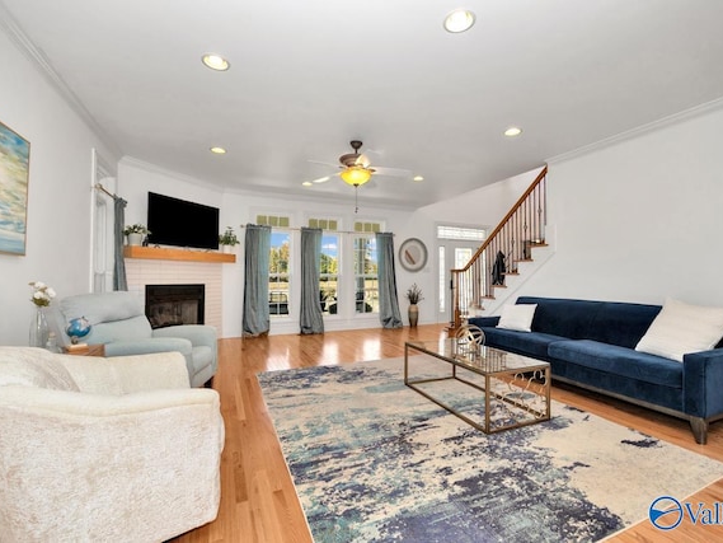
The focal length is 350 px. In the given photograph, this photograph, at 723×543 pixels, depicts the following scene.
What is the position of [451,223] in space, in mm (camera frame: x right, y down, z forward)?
(2138, -1138, 8124)

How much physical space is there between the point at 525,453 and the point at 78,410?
7.46 ft

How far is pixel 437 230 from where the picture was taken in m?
7.99

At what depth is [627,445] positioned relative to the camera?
2197 mm

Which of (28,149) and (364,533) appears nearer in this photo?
(364,533)

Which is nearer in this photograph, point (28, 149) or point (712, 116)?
point (28, 149)

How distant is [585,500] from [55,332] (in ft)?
11.3

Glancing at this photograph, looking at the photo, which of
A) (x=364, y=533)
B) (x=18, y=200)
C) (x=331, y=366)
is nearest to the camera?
(x=364, y=533)

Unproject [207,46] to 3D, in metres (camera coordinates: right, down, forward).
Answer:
(-1.01, -1.48, 2.32)

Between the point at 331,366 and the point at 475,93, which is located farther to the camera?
the point at 331,366

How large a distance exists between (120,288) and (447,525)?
14.2ft

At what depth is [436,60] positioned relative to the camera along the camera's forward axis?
2409 mm

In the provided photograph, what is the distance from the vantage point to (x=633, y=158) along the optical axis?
11.9 feet

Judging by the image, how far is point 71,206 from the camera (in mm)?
3191

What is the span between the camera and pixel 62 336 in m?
2.56

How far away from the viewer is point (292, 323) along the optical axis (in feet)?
22.0

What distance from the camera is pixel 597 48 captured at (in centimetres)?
226

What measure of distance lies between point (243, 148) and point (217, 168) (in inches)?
40.1

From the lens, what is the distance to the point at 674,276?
3285mm

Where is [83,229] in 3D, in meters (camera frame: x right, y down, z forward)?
(-2.69, -0.41, 3.46)

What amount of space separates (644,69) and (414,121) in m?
1.80

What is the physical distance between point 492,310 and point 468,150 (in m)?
2.47

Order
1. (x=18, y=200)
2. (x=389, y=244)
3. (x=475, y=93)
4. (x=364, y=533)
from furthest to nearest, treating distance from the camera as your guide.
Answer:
(x=389, y=244)
(x=475, y=93)
(x=18, y=200)
(x=364, y=533)
